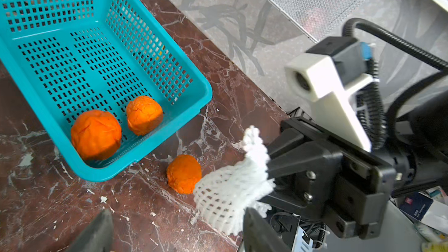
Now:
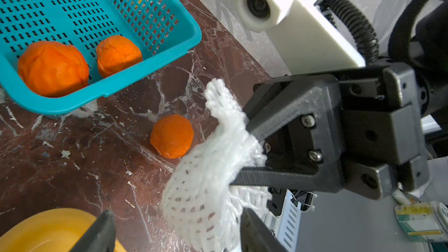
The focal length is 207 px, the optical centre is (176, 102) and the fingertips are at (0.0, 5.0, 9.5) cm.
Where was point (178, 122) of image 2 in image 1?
[193, 162]
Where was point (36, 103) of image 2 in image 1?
[86, 173]
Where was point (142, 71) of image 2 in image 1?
[165, 135]
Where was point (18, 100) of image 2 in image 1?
[72, 168]
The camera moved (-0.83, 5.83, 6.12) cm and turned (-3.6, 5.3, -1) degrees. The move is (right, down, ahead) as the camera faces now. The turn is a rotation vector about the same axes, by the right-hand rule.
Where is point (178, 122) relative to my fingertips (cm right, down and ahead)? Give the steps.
Match in image 1: (193, 162)
Lens distortion: small, but non-square pixels can throw off triangulation
Estimated depth ~ 28.3 cm
Right of the camera ~ 0.3 cm
Down from the camera ~ 2.4 cm
Offset = (right, down, depth) - fingertips = (0.3, 2.4, 28.3) - (0.0, 5.0, 9.5) = (0.3, -2.6, 18.8) cm
Would the fingertips close on that exact spot? no
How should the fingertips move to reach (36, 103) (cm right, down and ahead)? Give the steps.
Match in image 1: (86, 173)
Lens distortion: small, but non-square pixels can throw off triangulation
Estimated depth ~ 16.3 cm
Right of the camera = (x - centre x) * depth / focal length = (36 - 176) * 16.3 / 207 = -11.0 cm
Down from the camera = (y - centre y) * depth / focal length = (103 - 102) * 16.3 / 207 = 0.1 cm
Offset = (right, down, depth) - fingertips = (-11.0, 0.1, 16.3) - (0.0, 5.0, 9.5) = (-11.0, -4.9, 6.8) cm
Would the fingertips close on that exact spot? no
